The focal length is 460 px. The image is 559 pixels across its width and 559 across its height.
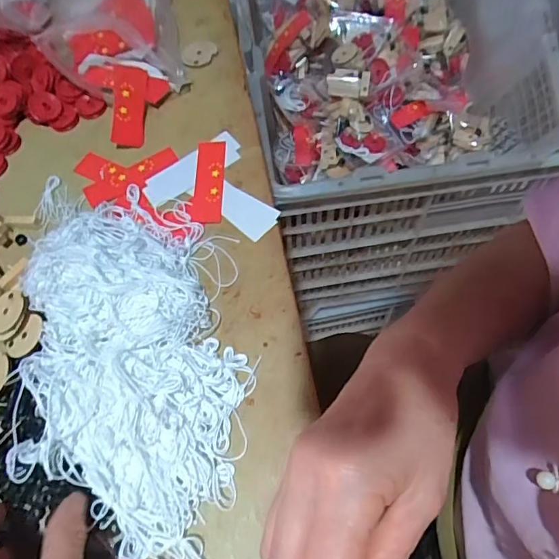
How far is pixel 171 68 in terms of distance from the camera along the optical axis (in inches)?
17.71

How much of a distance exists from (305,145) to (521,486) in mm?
467

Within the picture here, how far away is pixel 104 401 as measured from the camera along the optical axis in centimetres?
29.6

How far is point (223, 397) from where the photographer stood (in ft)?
1.048

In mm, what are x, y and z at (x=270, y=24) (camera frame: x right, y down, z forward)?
(-12, -342, 619)

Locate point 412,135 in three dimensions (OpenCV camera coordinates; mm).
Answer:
(174, -188, 596)

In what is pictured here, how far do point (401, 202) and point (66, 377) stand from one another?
1.356 ft

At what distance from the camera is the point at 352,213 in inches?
22.15

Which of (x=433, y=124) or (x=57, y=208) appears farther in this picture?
(x=433, y=124)

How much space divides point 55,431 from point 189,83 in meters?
0.338

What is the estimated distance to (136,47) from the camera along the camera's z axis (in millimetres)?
447

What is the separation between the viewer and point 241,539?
28.5 centimetres

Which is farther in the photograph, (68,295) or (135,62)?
(135,62)

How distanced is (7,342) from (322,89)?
448mm

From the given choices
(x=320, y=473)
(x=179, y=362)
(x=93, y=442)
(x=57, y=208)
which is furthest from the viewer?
(x=57, y=208)

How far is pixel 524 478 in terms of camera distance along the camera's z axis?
280mm

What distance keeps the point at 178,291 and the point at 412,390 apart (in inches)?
7.71

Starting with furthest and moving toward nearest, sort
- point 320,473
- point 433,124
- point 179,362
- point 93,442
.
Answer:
point 433,124
point 179,362
point 93,442
point 320,473

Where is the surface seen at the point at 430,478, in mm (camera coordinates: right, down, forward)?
(66, 86, 196)

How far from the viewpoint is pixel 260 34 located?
2.110 ft

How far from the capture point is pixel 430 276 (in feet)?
2.425

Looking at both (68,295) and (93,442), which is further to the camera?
(68,295)

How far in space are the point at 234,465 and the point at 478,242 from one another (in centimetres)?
53.1
